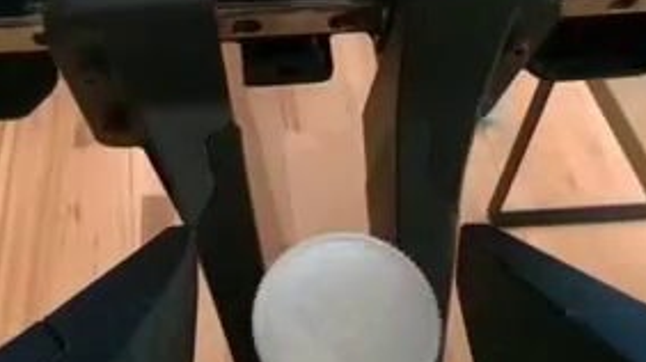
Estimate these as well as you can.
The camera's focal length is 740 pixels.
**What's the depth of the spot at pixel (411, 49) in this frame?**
13.7 centimeters, roughly.

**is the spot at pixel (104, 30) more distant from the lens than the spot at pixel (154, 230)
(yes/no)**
no

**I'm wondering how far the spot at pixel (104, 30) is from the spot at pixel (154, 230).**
Just about 30.5 centimeters.

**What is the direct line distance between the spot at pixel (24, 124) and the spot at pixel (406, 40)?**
The distance is about 38.4 centimeters.

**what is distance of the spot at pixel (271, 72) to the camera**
It's about 16.8 centimeters away.

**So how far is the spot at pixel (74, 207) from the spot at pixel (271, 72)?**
They're about 29.2 centimeters apart.

